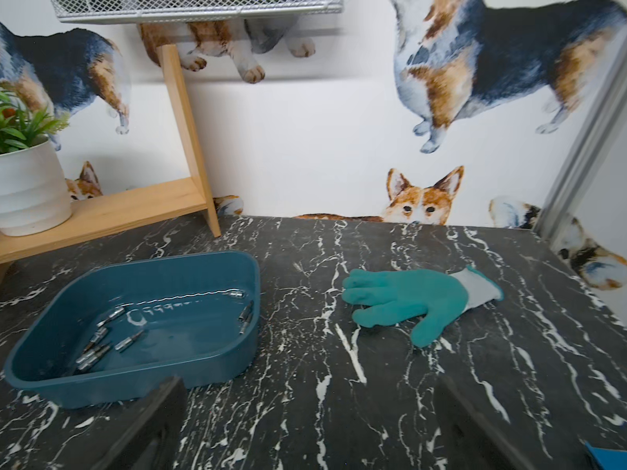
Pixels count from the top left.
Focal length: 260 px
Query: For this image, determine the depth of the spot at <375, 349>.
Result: It's about 0.325 m away.
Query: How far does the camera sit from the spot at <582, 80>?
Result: 0.430 m or so.
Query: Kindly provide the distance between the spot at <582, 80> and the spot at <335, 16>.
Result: 0.409 m or so.
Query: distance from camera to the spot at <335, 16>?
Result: Estimated at 0.436 m.
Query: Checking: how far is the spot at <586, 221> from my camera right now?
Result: It's about 0.464 m away.
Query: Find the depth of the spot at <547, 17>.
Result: I'd say 0.402 m.
